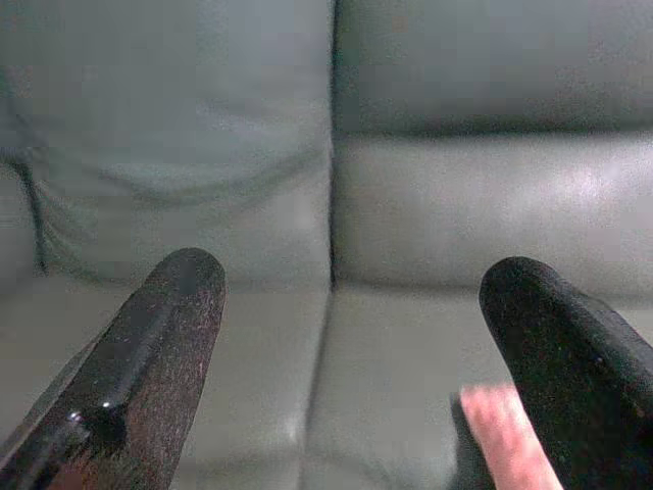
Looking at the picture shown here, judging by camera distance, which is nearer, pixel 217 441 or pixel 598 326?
pixel 598 326

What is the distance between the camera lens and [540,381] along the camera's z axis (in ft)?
0.256

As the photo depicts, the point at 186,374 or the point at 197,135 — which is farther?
the point at 197,135

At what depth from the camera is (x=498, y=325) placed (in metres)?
0.095

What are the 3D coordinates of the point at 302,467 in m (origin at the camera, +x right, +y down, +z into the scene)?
(-0.029, 0.223, 0.414)

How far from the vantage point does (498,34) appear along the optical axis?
1.672 ft

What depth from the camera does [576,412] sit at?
0.068 metres

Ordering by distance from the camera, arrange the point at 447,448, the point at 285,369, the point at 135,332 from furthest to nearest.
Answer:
the point at 285,369, the point at 447,448, the point at 135,332

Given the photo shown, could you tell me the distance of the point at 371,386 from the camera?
1.592 ft

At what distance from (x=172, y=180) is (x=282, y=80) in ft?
0.663

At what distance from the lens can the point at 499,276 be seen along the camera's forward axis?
95mm

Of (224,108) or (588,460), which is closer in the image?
(588,460)

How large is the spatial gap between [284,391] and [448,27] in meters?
0.486

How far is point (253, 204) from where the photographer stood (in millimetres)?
603

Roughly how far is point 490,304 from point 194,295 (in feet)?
0.219

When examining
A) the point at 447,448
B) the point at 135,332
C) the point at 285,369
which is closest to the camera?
the point at 135,332

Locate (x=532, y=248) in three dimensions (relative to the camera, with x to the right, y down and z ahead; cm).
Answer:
(27.9, 0.6, 57.9)

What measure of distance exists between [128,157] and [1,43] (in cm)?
21.4

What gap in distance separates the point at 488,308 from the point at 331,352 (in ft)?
1.499

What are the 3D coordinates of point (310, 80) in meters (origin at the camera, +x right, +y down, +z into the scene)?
(-0.029, -0.225, 0.569)

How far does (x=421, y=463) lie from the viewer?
40.9 cm

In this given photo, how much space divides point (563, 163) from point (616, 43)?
15.4 centimetres

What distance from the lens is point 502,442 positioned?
0.362 m
